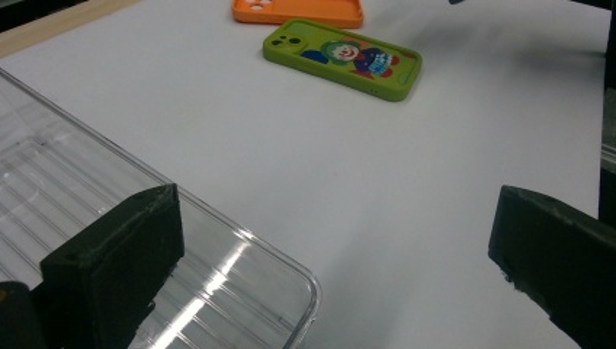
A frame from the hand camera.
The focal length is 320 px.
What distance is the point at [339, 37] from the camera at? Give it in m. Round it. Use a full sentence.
The point at [339, 37] is at a depth of 0.33 m.
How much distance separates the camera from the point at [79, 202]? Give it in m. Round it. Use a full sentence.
From the viewpoint of this photo, the point at [79, 202] is 0.20 m away.
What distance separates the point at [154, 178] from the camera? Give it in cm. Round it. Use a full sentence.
Measured from the camera, the point at [154, 178] is 21 cm away.
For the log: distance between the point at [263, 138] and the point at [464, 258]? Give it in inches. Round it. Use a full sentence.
In the real scene, the point at [263, 138] and the point at [464, 258] are separated by 6 in, point to point.
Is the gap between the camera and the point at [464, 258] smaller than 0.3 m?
yes
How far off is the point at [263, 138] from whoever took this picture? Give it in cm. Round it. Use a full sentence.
The camera is separated from the point at [263, 138] by 25 cm.
